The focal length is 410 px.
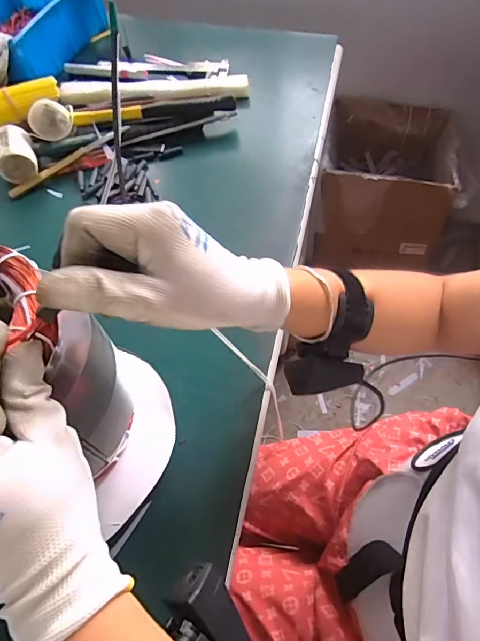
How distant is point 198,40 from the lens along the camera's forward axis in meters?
0.87

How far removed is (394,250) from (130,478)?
110.8cm

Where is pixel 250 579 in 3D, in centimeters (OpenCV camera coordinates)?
(1.8, 33.6, 53.6)

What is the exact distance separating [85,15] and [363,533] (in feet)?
3.18

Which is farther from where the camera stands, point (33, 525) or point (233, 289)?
point (233, 289)

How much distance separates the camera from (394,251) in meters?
1.25

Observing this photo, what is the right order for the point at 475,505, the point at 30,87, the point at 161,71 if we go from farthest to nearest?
the point at 161,71
the point at 30,87
the point at 475,505

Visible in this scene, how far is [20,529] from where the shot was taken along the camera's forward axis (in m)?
0.20

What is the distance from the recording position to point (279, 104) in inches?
28.35

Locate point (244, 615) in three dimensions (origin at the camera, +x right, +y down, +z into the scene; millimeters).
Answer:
(9, 359, 504)

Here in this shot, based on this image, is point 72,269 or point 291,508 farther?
point 291,508

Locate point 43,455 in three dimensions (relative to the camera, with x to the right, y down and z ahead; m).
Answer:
(-0.094, 0.066, 0.216)

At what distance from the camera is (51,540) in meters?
0.21

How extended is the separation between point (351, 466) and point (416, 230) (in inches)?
35.36

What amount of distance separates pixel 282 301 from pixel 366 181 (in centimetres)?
91.8

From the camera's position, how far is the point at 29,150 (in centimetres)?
61.2

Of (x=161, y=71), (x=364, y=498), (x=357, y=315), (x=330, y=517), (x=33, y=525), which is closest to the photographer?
(x=33, y=525)

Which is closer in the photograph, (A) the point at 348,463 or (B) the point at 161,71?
(A) the point at 348,463

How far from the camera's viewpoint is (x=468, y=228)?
1.53 m

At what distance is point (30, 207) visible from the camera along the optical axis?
1.962 feet

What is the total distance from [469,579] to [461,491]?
0.169ft

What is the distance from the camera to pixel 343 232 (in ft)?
3.94

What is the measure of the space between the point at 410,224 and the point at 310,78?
0.58m
